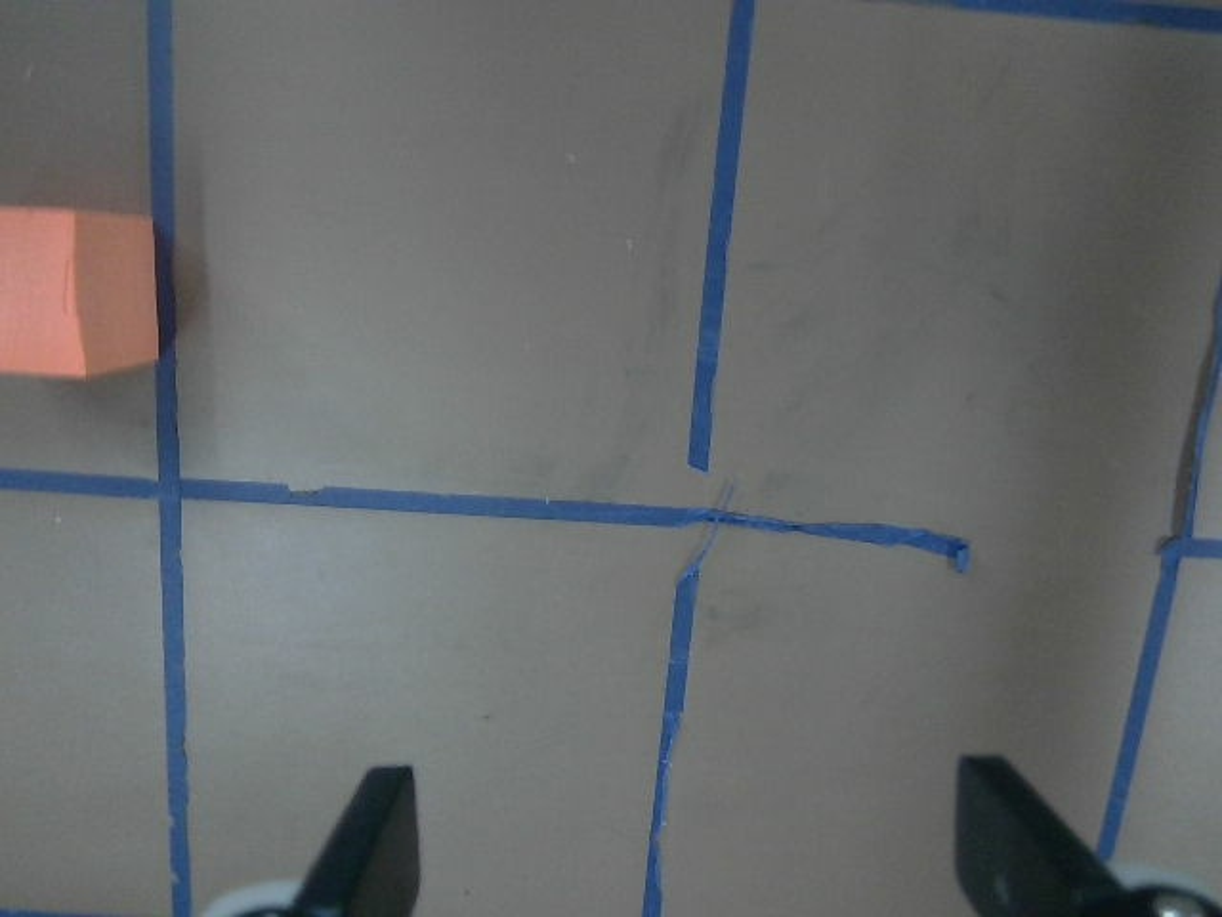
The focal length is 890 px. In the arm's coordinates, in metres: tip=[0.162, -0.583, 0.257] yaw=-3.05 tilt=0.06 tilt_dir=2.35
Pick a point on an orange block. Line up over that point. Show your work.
Orange block: pixel (79, 291)
Going straight down, the gripper lands at: (623, 501)
Error right in the picture ≈ -0.207 m
Error up in the picture ≈ 0.098 m
Picture right, in the arm's axes = (cos(yaw), sin(yaw)) = (cos(-3.05), sin(-3.05)) = (-0.996, -0.091)
Picture up, in the arm's axes = (-sin(yaw), cos(yaw)) = (0.091, -0.996)
Move = error right × picture right + error up × picture up = -0.207 × (-0.996, -0.091) + 0.098 × (0.091, -0.996) = (0.215, -0.079) m
Target = tip + move = (0.162, -0.583) + (0.215, -0.079) = (0.377, -0.662) m
Distance to move = √(0.215² + (-0.079)²) = 0.229 m
Lined up already (within 0.02 m)? 0.229 ≥ 0.02, so no
